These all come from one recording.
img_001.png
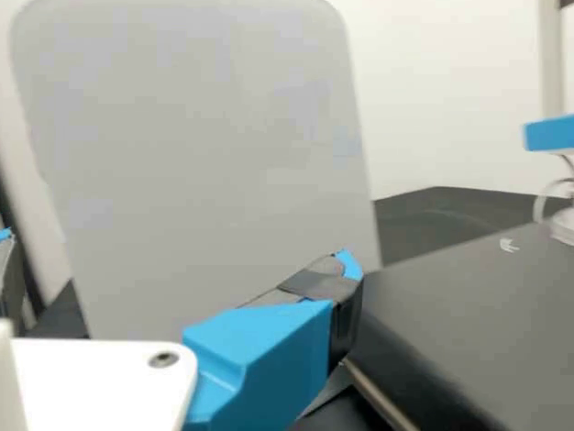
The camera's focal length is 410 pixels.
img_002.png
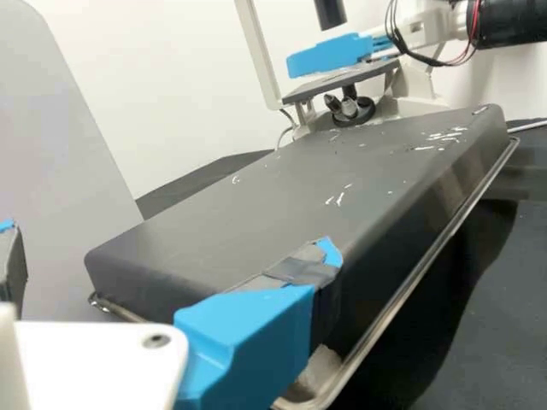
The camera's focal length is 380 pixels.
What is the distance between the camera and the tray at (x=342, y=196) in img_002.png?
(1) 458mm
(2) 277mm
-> 2
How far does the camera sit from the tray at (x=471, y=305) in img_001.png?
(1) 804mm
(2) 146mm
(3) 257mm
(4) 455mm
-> 3
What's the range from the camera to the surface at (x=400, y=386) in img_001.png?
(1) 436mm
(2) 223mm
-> 2
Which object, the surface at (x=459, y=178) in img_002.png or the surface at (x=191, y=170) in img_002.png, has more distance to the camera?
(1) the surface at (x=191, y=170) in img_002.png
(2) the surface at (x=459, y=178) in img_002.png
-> 1
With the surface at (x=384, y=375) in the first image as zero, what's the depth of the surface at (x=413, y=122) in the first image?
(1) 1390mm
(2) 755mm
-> 2
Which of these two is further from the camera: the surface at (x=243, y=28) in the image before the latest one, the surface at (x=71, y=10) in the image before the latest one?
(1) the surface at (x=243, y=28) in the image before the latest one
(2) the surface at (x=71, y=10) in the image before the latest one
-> 1
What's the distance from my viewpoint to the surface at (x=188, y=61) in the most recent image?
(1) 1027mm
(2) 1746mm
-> 1
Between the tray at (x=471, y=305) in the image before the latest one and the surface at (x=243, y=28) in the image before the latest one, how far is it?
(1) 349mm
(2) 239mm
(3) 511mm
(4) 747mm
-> 2
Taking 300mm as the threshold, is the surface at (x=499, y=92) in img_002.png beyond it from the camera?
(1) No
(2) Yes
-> 2
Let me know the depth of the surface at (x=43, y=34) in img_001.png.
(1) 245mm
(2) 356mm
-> 1
